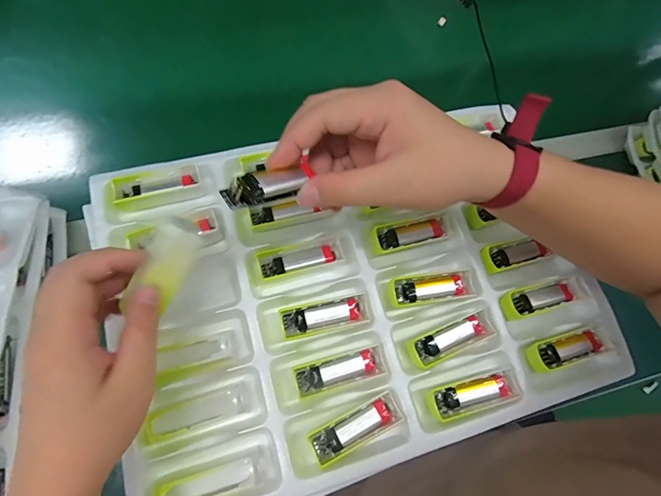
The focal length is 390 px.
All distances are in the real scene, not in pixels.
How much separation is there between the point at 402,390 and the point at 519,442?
10.4cm

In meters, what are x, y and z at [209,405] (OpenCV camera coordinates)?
(-0.101, 0.132, 0.322)

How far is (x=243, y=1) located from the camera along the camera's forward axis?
2.038 ft

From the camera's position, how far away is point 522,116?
0.25 meters

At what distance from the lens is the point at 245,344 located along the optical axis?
0.34 meters

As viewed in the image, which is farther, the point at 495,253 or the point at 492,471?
the point at 495,253

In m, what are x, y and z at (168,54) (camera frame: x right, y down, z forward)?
(-0.242, -0.290, 0.577)

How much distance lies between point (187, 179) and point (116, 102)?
0.29 m

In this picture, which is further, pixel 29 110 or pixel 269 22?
pixel 269 22

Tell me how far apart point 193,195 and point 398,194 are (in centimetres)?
22.9

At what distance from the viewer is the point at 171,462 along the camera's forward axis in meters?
0.31

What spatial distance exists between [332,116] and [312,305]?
17.8 cm

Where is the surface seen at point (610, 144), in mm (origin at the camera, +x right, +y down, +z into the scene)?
(420, -155, 578)

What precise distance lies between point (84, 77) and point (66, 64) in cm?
2.7

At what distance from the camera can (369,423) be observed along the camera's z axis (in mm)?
325

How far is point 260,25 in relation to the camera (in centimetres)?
63.0

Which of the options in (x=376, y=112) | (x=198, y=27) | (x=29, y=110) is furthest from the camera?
(x=198, y=27)

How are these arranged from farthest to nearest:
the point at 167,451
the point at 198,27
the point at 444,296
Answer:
the point at 198,27 → the point at 444,296 → the point at 167,451

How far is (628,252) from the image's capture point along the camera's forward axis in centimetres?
29.4

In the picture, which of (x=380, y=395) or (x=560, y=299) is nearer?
(x=380, y=395)

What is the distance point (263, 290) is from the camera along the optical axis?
0.36 m

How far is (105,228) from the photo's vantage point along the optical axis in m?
0.35

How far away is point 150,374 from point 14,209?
288 millimetres
